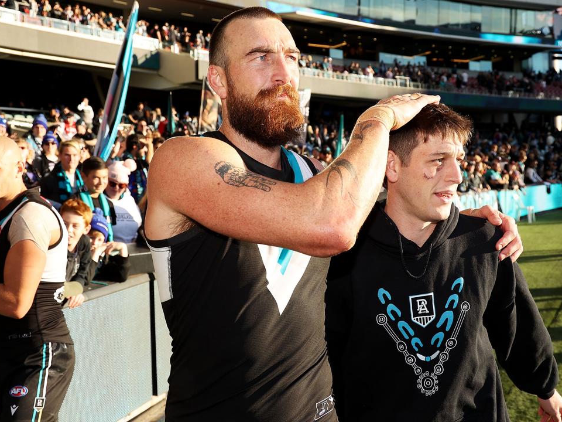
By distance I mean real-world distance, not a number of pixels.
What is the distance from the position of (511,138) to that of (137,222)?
3859cm

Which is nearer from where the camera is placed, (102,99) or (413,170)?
(413,170)

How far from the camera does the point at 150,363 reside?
17.6ft

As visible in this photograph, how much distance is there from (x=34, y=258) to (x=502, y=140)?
39716 millimetres

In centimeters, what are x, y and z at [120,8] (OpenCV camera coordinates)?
(-888, -1122, 3252)

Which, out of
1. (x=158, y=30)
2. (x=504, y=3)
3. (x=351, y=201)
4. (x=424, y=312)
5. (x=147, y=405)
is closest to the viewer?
(x=351, y=201)

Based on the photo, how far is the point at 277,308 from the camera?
175cm

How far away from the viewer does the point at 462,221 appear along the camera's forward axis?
252 cm

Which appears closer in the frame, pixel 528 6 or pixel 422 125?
pixel 422 125

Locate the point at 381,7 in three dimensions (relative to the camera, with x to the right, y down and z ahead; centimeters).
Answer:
(718, -1451, 4189)

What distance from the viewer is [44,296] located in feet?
10.4

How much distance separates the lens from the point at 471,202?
52.2 ft

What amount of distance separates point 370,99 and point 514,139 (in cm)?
1107

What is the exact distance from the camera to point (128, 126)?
2121 cm

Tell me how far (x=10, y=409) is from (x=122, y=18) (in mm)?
31169

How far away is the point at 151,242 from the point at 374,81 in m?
36.7

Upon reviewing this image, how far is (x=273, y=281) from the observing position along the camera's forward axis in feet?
5.72

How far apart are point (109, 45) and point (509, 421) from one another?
88.4 ft

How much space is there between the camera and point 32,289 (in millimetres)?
2901

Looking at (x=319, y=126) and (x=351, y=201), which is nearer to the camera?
(x=351, y=201)

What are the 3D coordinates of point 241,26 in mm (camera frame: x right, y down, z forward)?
(-120, -561, 1785)

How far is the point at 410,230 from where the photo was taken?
2.47 metres

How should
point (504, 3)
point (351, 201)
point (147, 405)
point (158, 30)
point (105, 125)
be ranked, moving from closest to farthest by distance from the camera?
point (351, 201)
point (147, 405)
point (105, 125)
point (158, 30)
point (504, 3)
